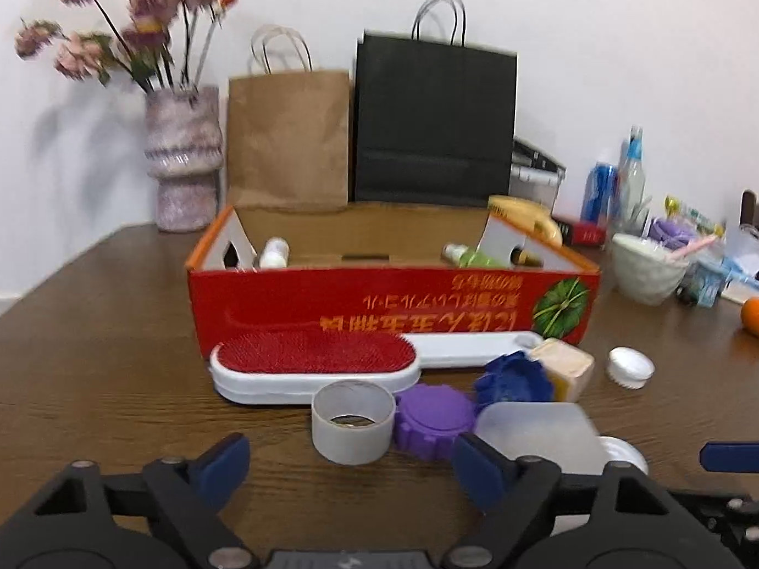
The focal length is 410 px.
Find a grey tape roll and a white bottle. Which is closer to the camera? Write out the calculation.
Grey tape roll: at (340, 443), depth ≈ 20.5 cm
White bottle: at (630, 185), depth ≈ 67.4 cm
Comparison: 20.5 < 67.4
Answer: grey tape roll
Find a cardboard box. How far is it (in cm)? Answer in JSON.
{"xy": [374, 285], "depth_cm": 27.5}
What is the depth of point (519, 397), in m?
0.22
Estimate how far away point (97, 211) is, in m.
0.69
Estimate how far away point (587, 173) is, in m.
0.71
